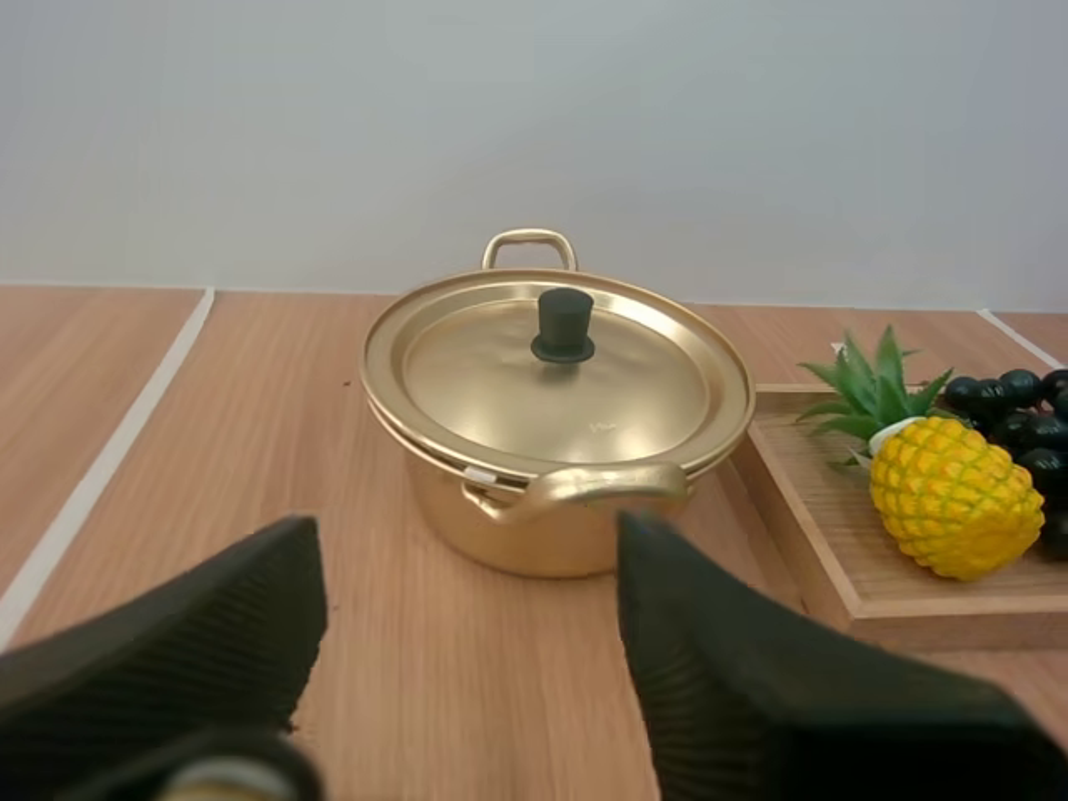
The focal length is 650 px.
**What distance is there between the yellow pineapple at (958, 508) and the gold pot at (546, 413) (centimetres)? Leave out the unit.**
16.9

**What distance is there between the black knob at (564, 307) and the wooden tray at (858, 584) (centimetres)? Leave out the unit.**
17.6

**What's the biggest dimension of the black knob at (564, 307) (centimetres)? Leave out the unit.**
3.2

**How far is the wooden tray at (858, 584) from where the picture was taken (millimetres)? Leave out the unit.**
281

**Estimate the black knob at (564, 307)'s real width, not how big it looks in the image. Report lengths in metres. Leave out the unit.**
0.020

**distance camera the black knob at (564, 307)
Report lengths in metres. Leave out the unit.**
0.269

